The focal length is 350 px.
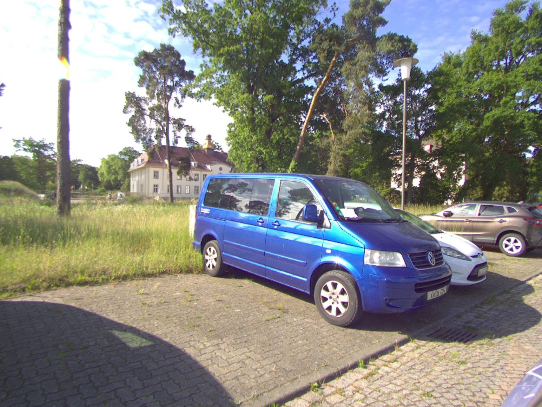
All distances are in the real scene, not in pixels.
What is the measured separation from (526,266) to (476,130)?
160 feet

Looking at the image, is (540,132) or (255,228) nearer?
(255,228)

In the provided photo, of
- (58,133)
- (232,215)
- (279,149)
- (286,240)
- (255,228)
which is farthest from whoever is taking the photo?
(279,149)

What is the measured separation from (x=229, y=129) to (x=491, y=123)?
33302mm

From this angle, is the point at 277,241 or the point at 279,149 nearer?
the point at 277,241

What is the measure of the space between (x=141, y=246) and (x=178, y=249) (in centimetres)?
105

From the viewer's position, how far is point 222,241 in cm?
635

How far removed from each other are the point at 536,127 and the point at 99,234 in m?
48.6

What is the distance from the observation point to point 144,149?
155 ft

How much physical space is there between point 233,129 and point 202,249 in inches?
1323

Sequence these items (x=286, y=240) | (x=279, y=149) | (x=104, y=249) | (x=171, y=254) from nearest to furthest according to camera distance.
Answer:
(x=286, y=240)
(x=104, y=249)
(x=171, y=254)
(x=279, y=149)

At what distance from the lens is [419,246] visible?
439 centimetres

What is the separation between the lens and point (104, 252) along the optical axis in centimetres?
707

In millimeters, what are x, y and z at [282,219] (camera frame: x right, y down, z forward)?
(160, 227, 5257)

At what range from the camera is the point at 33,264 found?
5.86 meters

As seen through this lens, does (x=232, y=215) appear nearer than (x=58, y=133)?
Yes

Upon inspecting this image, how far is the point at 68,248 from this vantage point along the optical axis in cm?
660

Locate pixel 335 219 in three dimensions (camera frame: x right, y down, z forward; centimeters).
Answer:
(83, 20, 451)

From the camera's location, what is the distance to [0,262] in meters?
5.99

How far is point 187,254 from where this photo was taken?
7.07 meters

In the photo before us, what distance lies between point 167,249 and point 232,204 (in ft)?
6.19

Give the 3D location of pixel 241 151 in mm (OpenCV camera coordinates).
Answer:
(-3151, -5380, 37135)

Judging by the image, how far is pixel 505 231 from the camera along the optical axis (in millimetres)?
11066
